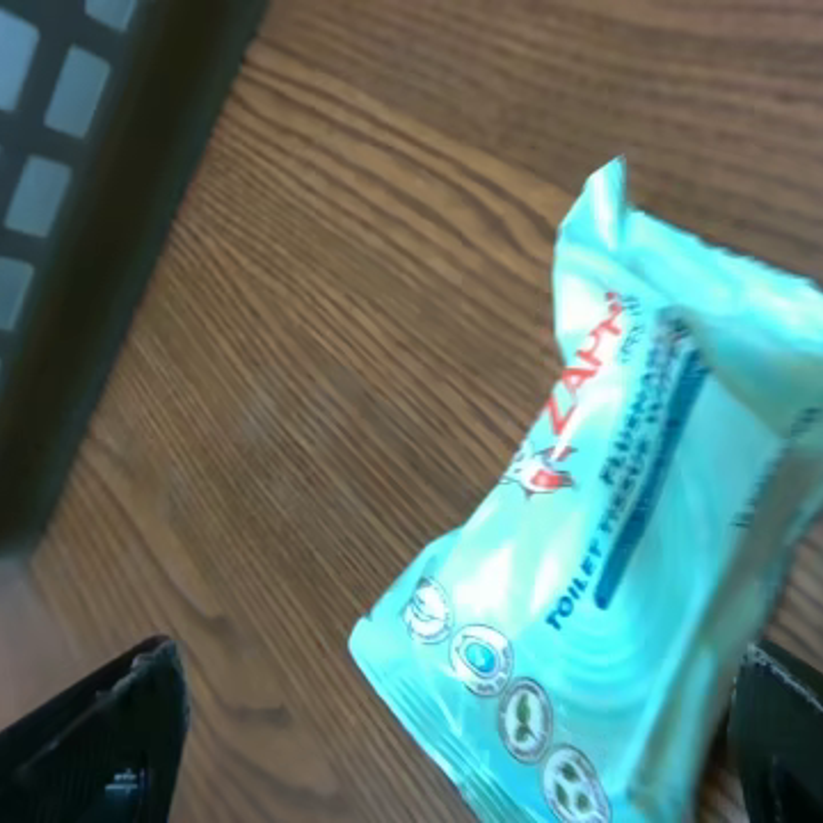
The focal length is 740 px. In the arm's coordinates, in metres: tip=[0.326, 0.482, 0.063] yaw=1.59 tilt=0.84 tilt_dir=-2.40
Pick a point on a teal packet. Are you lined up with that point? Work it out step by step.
Teal packet: pixel (549, 641)
Spot straight below the gripper: (592, 645)
Offset right in the image: about -0.010 m
Offset up in the image: about 0.000 m
Image right, in the arm's axes = (cos(yaw), sin(yaw)) = (cos(1.59), sin(1.59)) = (-0.019, 1.000)
Image up, in the arm's axes = (-sin(yaw), cos(yaw)) = (-1.000, -0.019)
Move = offset right * image right + offset up * image up = -0.010 * (-0.019, 1.000) + 0.000 * (-1.000, -0.019) = (0.000, -0.010) m
Target = tip + move = (0.326, 0.482) + (0.000, -0.010) = (0.326, 0.472) m
Distance to move = sqrt(0.000^2 + (-0.010)^2) = 0.010 m
Lined up (within 0.02 m)? 0.010 < 0.02, so yes
